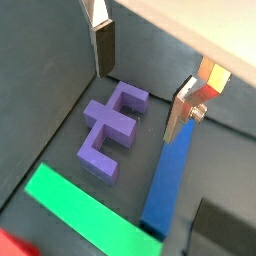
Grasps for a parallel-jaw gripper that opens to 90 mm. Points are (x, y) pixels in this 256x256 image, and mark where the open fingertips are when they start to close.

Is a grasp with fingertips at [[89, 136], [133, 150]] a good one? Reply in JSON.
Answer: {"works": true}

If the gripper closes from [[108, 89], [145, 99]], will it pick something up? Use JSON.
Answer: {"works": false, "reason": "finger_hits_object"}

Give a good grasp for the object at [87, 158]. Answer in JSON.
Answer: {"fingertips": [[115, 152], [134, 118]]}

